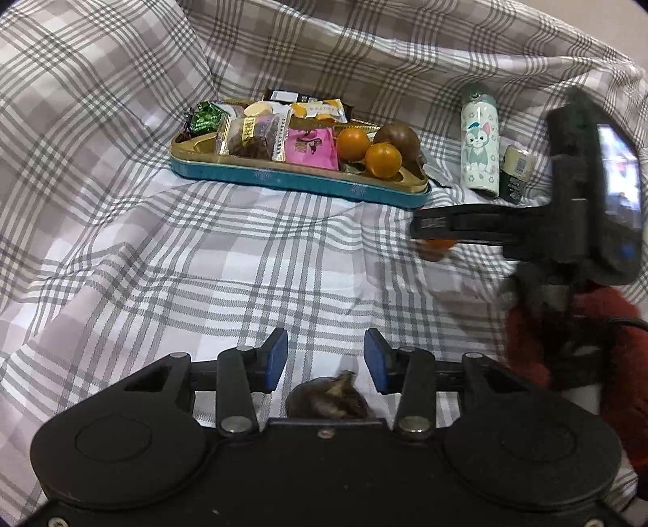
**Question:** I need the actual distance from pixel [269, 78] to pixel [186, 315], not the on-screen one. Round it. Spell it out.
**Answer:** forty-one centimetres

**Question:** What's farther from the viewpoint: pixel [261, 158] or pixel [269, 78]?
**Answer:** pixel [269, 78]

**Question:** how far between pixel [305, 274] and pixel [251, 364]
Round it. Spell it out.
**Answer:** thirteen centimetres

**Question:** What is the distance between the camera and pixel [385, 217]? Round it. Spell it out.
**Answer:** thirty-one centimetres

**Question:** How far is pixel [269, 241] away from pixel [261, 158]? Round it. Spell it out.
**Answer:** ten centimetres

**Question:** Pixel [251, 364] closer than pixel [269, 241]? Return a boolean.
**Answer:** true

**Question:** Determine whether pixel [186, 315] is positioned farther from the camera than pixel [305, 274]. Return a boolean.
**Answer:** false

